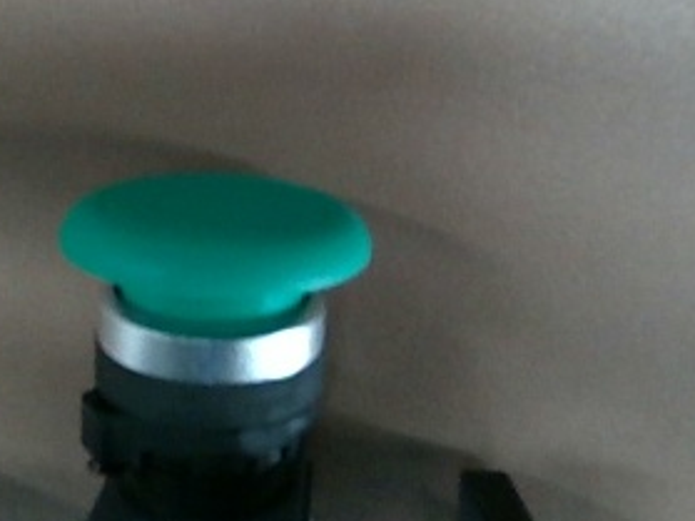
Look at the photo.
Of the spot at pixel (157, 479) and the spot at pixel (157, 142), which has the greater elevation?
It's the spot at pixel (157, 479).

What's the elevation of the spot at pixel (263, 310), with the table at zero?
It's 0.027 m up.

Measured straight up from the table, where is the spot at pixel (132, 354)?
It's 0.028 m up.

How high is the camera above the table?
It's 0.137 m up.

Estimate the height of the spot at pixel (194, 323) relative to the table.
Its height is 0.028 m.

